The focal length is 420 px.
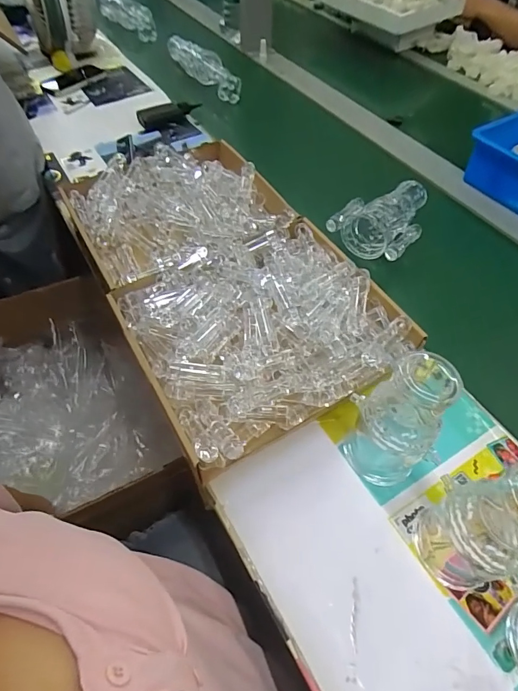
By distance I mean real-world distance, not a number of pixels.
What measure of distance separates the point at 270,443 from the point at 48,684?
1.003ft

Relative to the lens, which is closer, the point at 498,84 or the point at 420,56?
the point at 498,84

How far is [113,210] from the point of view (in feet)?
2.165

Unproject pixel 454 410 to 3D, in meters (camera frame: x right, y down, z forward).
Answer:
(0.240, 0.080, 0.516)

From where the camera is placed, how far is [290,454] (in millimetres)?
480

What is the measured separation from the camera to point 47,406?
776 millimetres

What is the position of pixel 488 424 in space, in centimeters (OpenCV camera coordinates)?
(28.0, 9.6, 51.0)

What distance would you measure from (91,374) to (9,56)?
907mm

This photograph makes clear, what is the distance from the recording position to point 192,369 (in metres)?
0.489

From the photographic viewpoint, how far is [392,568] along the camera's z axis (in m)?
0.414

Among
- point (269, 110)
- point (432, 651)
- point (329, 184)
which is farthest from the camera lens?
point (329, 184)

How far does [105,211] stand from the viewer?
0.645m

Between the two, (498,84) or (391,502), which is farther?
(498,84)

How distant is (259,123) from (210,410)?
0.885 meters

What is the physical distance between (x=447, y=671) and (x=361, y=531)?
0.128 metres

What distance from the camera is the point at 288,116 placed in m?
1.054

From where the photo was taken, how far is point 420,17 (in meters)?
1.101

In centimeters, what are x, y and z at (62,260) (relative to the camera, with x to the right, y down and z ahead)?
(-43.0, -18.7, 91.1)

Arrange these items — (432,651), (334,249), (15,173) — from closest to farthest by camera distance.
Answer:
(432,651) < (334,249) < (15,173)

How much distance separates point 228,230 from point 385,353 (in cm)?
31.7

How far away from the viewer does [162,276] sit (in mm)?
550

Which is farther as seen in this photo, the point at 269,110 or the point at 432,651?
the point at 269,110

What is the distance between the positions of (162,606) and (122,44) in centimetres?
150.5
